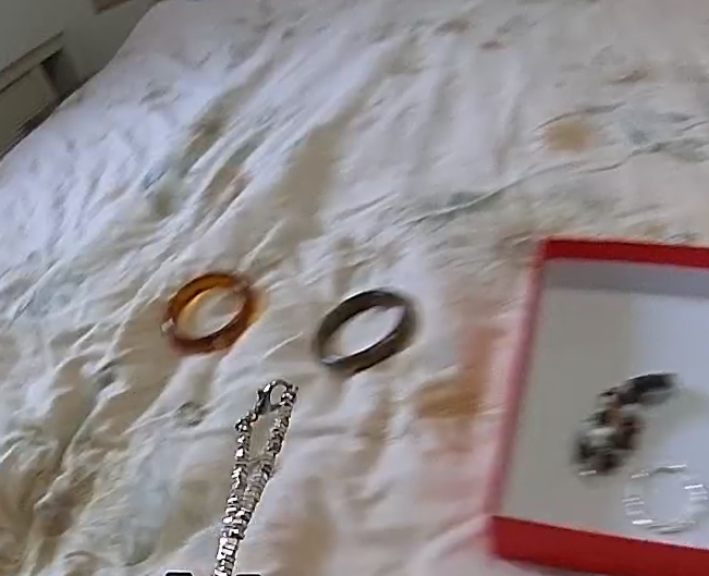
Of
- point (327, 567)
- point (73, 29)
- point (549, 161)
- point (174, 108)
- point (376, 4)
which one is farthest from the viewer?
point (73, 29)

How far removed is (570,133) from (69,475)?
53.5cm

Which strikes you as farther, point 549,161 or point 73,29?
point 73,29

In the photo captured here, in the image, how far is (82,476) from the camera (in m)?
0.412

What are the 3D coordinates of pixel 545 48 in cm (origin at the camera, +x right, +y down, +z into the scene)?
(26.4, -32.6, 84.4)

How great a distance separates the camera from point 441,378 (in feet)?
1.322

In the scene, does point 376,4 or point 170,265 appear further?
point 376,4

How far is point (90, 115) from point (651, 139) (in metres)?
1.051

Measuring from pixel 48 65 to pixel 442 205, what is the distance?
202.9cm

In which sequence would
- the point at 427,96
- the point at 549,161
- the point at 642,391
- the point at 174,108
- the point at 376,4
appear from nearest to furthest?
the point at 642,391, the point at 549,161, the point at 427,96, the point at 174,108, the point at 376,4

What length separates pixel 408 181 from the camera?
61.9 centimetres

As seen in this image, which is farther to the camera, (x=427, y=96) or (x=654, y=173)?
(x=427, y=96)

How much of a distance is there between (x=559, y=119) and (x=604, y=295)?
0.297 m

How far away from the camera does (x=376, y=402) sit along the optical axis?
409 mm

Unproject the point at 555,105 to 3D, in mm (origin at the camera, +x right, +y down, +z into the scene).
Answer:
(218, -198, 678)

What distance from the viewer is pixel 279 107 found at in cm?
90.0

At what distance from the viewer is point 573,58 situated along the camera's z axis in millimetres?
800

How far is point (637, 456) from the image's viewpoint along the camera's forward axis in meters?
0.324

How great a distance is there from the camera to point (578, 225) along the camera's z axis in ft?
1.611

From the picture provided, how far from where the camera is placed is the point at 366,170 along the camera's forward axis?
0.656 m

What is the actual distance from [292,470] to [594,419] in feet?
0.574

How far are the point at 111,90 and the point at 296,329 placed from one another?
109.6 cm

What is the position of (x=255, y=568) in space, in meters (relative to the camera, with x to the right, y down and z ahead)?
(-0.048, 0.142, 0.317)
